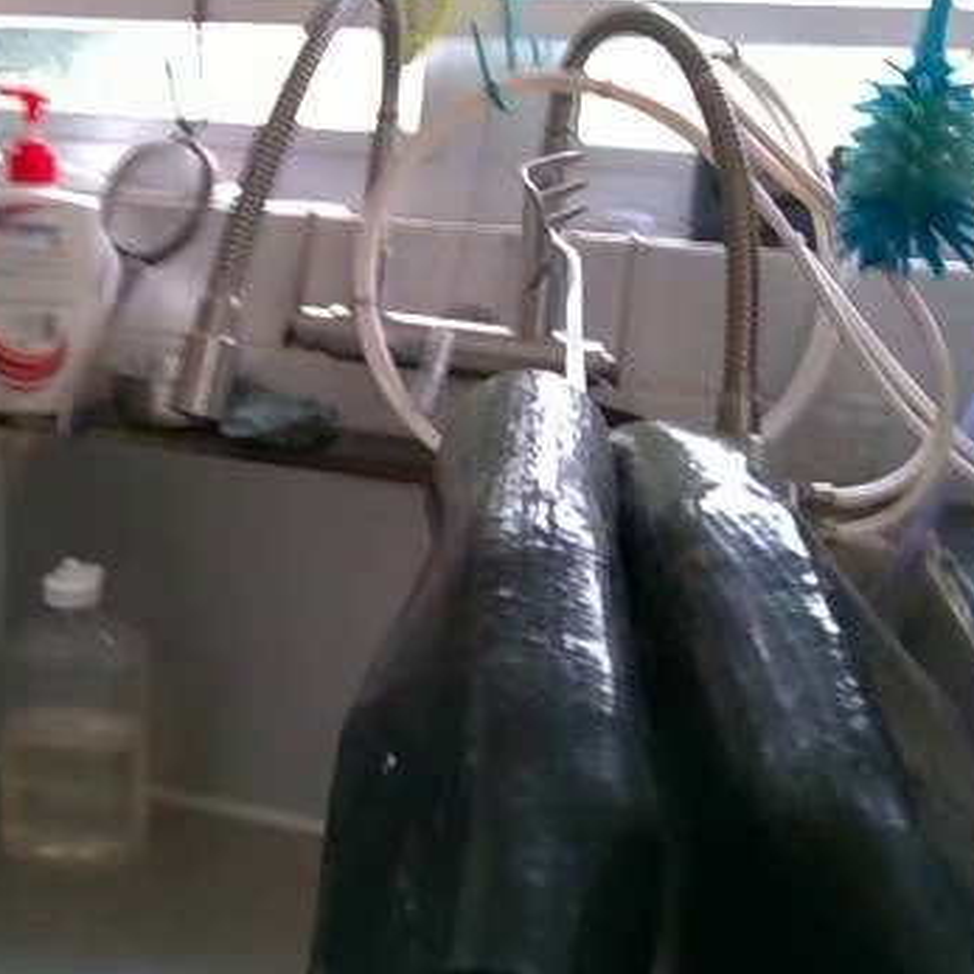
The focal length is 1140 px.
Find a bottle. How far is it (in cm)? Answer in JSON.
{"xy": [74, 669], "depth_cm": 61.2}
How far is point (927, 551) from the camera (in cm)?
52.2
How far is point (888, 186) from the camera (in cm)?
44.8
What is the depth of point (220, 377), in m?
0.453
